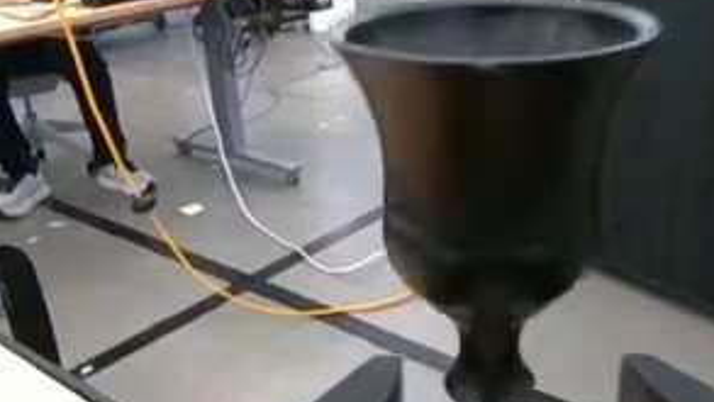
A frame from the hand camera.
**Question:** Which of the point at (673, 261) or the point at (198, 3) is the shorter distance from the camera?
**Answer:** point at (673, 261)

**Question:** Compared with the point at (464, 381), is the point at (162, 193) farther from the camera? (yes/no)
**Answer:** Yes.

**Question:** How much depth separates the point at (676, 115) from the point at (183, 154) (feet)? Leave out the unit.
**Answer:** 5.2

**Question:** distance camera the point at (537, 352)
Measure in feet. Leave out the unit.
**Answer:** 6.7

